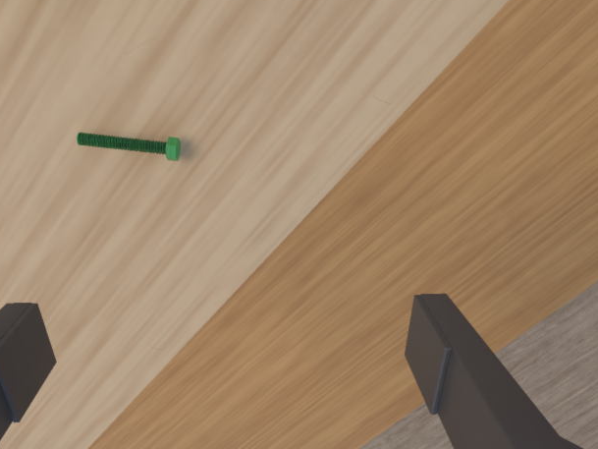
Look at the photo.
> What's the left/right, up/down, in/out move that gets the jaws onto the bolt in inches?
Left 1.9 in, up 0.8 in, forward 3.7 in
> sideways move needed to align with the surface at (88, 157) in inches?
Left 2.8 in
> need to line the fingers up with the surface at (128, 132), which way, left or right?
Left
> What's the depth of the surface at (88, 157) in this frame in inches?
7.1 in
